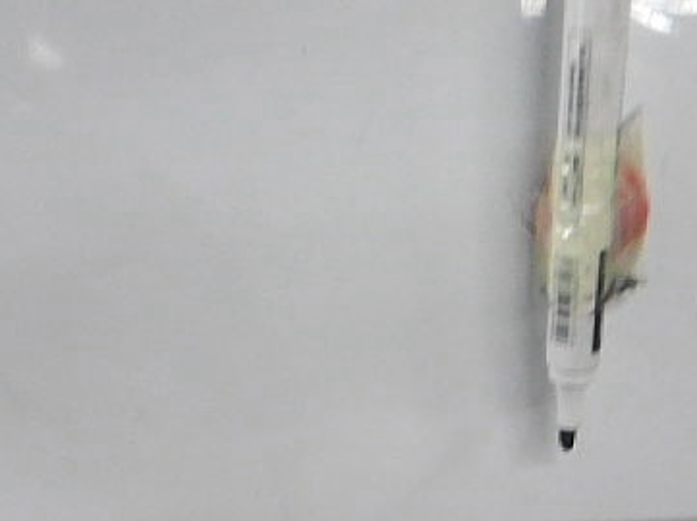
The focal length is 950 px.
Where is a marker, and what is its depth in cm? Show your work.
Position in the image: (595, 4)
Endpoints: (550, 181), (614, 186)
Apparent size = sqrt((614 - 550)^2 + (186 - 181)^2) = 64 px
Physical size: about 1.7 cm
Distance = focal length * physical size / apparent size = 950 * 1.7 / 64 = 25.2 cm
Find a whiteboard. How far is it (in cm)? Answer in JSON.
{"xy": [167, 193], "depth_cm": 26.2}
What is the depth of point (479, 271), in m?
0.266
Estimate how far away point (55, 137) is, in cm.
25.8
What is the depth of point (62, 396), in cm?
28.1
